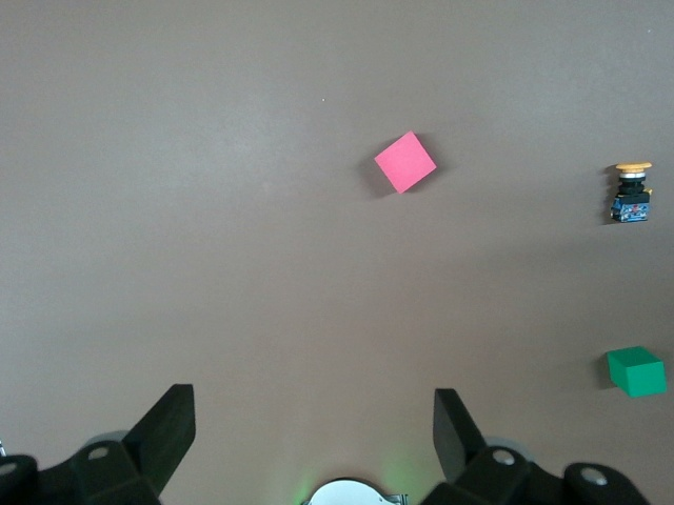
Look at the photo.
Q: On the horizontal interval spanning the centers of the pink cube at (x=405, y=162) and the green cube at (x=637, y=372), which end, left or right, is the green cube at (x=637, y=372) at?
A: right
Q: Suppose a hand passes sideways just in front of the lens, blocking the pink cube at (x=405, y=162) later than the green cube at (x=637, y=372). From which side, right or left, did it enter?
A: right
